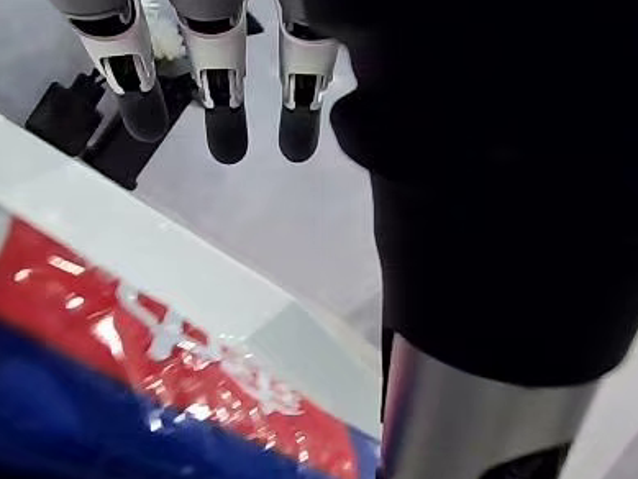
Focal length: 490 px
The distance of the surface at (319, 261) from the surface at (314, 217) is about 6.2 cm.
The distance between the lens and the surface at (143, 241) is 37.7 cm.
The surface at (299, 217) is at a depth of 60.7 cm.
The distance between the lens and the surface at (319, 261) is 63.9 cm.
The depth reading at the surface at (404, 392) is 7.5 cm.
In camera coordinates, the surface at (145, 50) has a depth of 15.4 cm.
